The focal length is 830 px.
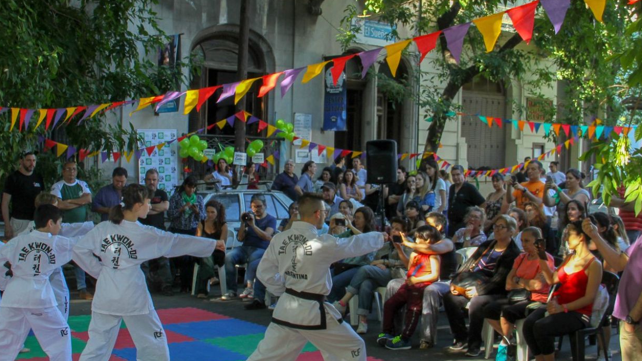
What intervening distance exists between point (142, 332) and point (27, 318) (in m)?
1.02

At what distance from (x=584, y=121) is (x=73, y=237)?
19.2 m

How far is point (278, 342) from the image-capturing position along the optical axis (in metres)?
5.93

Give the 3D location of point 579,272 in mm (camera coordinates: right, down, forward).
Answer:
(2247, 803, 7211)

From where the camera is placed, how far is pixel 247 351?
8.28 metres

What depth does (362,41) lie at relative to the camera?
68.6 feet

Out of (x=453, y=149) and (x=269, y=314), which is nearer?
(x=269, y=314)

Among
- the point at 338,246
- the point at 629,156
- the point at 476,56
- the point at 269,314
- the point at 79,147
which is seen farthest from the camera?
the point at 476,56

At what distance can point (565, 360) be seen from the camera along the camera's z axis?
812 cm

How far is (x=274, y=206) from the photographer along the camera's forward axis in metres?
13.0

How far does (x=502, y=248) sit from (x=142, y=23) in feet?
29.8

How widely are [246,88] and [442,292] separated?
9.59ft

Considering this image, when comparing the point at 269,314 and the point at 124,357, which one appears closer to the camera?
the point at 124,357

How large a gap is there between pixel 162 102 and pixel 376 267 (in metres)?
3.16

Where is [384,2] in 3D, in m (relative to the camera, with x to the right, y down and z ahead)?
(1.35, -3.77, 17.48)

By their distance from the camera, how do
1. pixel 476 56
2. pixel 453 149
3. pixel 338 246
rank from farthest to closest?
1. pixel 453 149
2. pixel 476 56
3. pixel 338 246

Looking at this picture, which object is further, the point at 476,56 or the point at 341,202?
the point at 476,56

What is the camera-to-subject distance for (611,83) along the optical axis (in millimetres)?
21180

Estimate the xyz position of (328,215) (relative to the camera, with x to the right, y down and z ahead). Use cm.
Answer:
(11, 54, 1279)

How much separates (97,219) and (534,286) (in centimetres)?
720

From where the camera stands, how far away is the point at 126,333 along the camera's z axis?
909 cm

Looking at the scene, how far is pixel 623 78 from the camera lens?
72.8ft

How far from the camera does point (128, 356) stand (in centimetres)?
793
